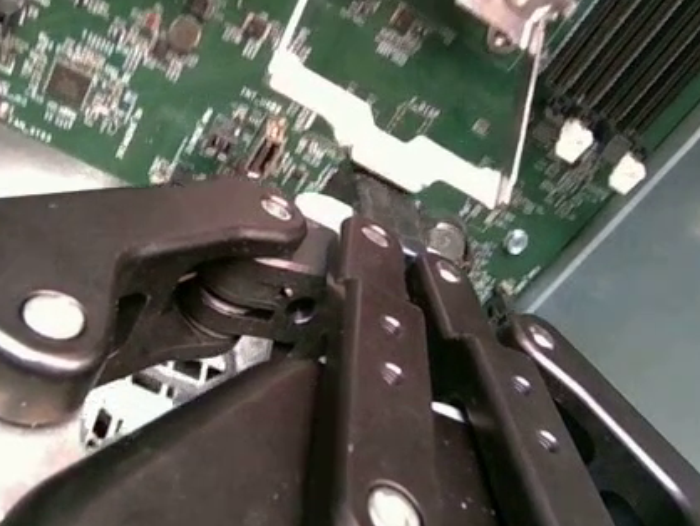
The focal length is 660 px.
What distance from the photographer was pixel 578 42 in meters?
0.182

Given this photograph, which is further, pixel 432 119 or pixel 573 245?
pixel 573 245

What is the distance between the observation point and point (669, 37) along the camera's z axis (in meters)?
0.182

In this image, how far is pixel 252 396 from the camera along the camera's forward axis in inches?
3.10

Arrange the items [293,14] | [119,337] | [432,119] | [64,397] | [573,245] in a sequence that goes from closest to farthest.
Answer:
1. [64,397]
2. [119,337]
3. [293,14]
4. [432,119]
5. [573,245]

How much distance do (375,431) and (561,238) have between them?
16.8 cm

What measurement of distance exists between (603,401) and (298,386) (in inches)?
2.23

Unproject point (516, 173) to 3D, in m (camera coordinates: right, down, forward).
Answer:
(0.052, -0.028, 0.209)

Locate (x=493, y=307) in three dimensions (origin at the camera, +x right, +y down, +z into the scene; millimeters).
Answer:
(50, 15, 234)

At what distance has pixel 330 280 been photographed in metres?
0.108

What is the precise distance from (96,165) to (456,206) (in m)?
0.115

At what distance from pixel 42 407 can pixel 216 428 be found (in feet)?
0.059

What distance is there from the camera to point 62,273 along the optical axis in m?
0.074

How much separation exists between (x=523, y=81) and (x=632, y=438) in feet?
0.386

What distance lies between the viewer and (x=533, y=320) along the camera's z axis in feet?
0.424

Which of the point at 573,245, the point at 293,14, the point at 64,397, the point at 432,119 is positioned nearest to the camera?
the point at 64,397

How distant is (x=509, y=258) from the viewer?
228 mm

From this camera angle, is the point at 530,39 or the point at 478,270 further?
the point at 478,270

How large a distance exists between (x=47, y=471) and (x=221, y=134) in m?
0.144

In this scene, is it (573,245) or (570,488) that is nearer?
(570,488)

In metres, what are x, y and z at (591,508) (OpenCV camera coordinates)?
(0.029, 0.029, 0.080)

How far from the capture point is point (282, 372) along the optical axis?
8.6cm

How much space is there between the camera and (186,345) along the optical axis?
107mm
